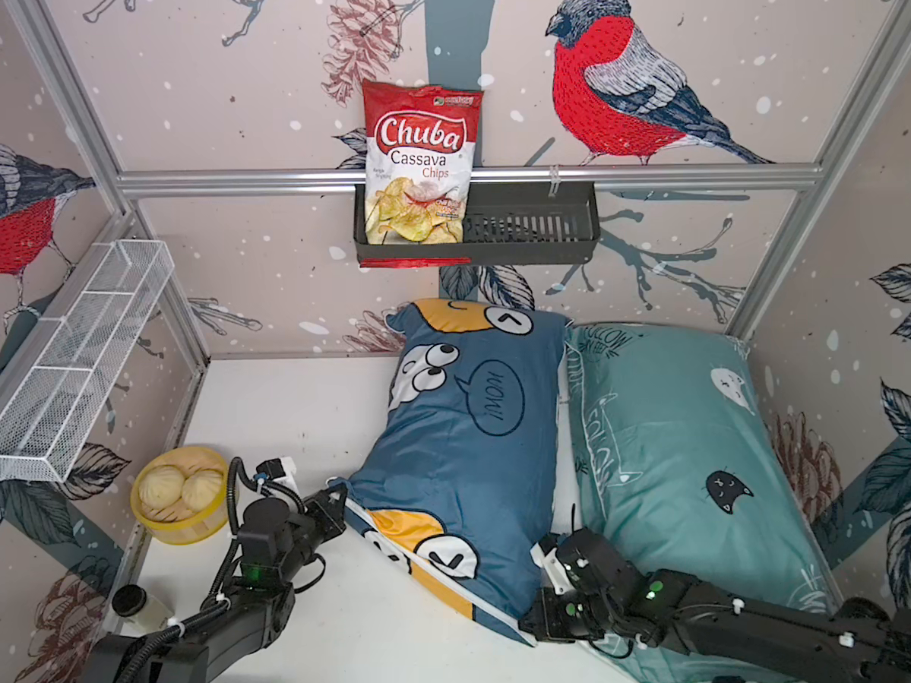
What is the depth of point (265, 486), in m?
0.775
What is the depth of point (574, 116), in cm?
90.9
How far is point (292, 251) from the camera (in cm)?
108.9
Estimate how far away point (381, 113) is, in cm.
83.6
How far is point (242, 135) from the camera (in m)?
0.915
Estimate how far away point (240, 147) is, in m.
0.926
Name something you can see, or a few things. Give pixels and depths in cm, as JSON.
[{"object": "white wire mesh basket", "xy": [42, 434], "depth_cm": 71.0}, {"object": "red Chuba chips bag", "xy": [422, 140], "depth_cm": 84.5}]
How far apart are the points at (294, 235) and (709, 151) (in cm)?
75.4
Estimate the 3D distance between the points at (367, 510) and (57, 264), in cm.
60.9
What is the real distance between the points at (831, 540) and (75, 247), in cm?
135.5
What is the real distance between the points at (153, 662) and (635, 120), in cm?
99.3
